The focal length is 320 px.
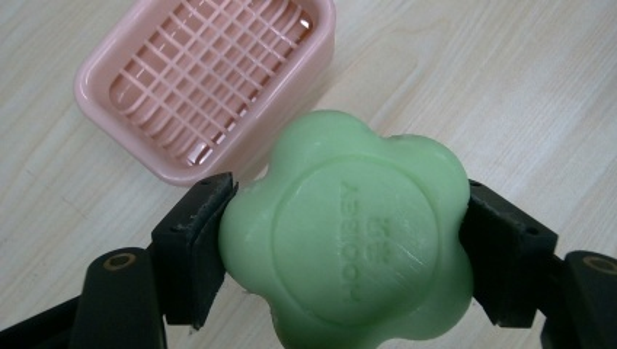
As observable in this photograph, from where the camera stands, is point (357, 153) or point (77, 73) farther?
point (77, 73)

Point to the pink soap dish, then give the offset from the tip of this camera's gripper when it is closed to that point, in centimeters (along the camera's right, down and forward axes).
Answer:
(210, 80), offset (-6.3, -5.8, 5.7)

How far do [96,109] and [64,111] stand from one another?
0.049 metres

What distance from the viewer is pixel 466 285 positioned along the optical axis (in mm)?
79

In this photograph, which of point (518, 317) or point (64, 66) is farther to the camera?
point (64, 66)

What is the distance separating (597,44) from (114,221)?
0.301 m

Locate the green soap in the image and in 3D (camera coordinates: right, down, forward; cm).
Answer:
(347, 233), at (0.9, 1.3, 7.2)

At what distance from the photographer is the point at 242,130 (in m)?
0.150

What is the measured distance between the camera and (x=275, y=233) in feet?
0.237

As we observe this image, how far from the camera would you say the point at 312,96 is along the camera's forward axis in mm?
184

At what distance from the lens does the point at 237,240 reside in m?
0.074

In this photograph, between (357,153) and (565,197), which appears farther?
(565,197)

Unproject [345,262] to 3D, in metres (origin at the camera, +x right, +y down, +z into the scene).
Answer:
(0.008, 0.020, 0.072)

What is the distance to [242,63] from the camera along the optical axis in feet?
0.562

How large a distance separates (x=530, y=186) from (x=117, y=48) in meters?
0.236

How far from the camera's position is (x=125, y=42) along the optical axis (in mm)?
157

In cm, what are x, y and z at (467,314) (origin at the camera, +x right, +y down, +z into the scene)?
(9.0, 7.9, 17.7)

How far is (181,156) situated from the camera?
16.6cm

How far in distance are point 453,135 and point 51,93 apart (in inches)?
9.28
